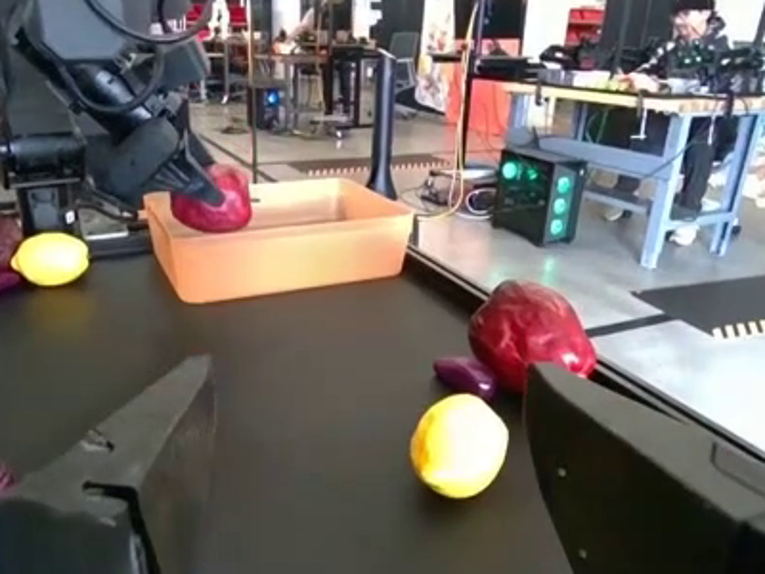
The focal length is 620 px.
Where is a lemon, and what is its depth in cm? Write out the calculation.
Position in the image: (459, 441)
Endpoints: (424, 481), (493, 412)
Span in pixels = √((493 - 424)² + (481 - 412)²) = 98 px
Actual span ≈ 5.6 cm
Distance = focal length · actual span / span in pixels = 620 · 5.6 / 98 = 35.4 cm
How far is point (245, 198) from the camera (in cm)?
60.8
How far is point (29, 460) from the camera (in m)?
0.368
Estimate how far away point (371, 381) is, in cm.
46.2
